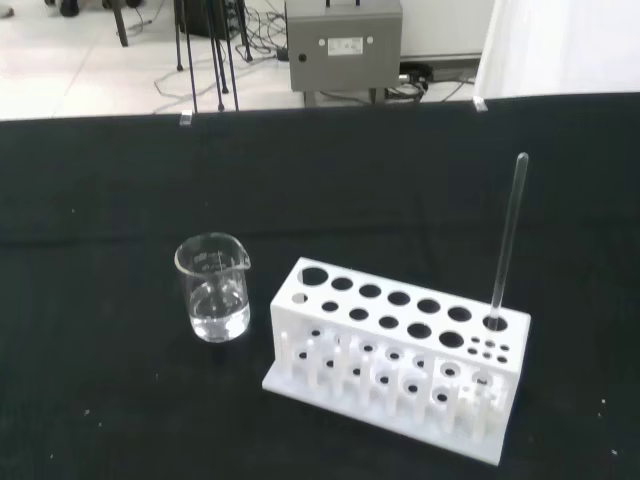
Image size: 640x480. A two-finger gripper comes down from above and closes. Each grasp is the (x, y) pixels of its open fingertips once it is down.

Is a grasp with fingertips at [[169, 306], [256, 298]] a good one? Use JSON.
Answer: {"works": false, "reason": "slips"}

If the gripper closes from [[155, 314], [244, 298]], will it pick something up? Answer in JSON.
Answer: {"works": false, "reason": "slips"}

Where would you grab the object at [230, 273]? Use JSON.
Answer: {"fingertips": [[170, 281], [257, 265]]}

